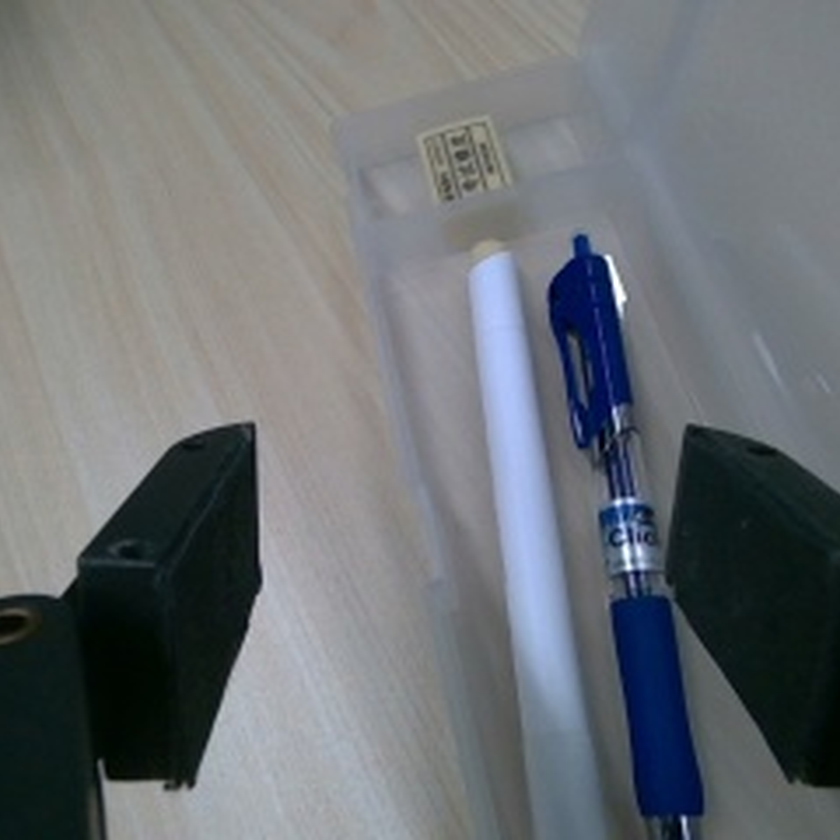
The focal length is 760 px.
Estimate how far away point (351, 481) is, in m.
0.185
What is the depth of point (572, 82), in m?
0.219
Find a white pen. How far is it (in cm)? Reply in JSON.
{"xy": [519, 509], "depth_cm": 16.2}
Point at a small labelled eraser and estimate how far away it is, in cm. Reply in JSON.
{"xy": [463, 159], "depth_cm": 21.0}
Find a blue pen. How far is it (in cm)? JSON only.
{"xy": [621, 526], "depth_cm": 15.5}
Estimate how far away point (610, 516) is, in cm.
15.7
